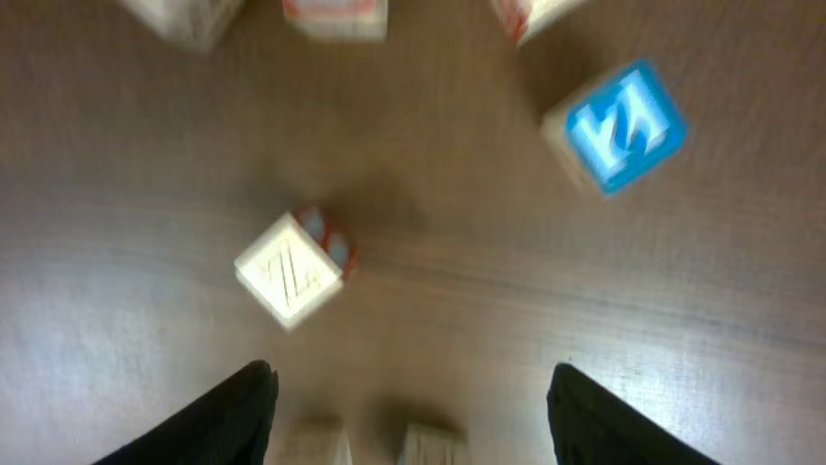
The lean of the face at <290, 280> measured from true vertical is 88°.
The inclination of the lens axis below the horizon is 76°.
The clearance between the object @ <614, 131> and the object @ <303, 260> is 8.8 cm.
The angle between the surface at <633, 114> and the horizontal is 1°.
